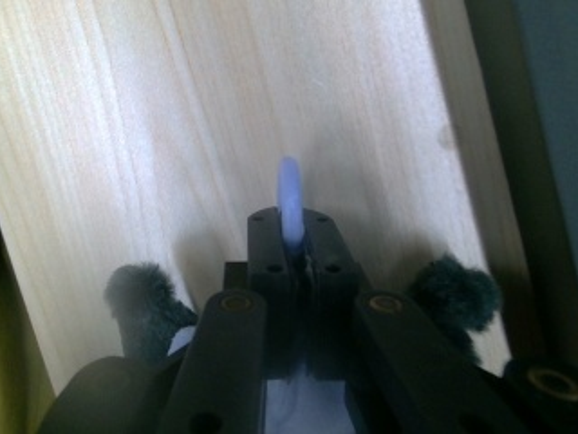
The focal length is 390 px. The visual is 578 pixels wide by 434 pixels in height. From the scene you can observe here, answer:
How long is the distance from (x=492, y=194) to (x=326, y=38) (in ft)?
0.20

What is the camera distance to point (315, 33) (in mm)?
106

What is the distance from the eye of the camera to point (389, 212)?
111 mm

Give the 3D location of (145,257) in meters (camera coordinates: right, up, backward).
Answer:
(-0.047, -0.013, -0.125)

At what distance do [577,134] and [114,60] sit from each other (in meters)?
0.13

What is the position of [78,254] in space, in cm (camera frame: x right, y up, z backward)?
(-7.3, -1.3, -12.9)

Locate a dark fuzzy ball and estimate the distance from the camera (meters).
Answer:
(141, 293), 0.119 meters

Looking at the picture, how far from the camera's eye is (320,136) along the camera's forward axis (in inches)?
4.35

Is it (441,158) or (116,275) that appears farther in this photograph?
(116,275)

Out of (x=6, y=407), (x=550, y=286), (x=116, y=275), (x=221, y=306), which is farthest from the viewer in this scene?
(x=6, y=407)

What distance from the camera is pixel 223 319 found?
0.217 feet

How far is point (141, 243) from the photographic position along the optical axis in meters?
0.12

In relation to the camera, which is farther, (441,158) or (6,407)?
(6,407)

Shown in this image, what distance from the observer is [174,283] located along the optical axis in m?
0.12

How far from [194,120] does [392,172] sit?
0.194 ft

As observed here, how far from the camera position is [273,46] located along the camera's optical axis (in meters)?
0.11

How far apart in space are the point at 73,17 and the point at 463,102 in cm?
11.6

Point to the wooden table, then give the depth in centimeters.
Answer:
(168, 116), 11.6 centimeters

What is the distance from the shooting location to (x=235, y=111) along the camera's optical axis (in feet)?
0.37

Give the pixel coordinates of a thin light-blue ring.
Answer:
[288, 194]
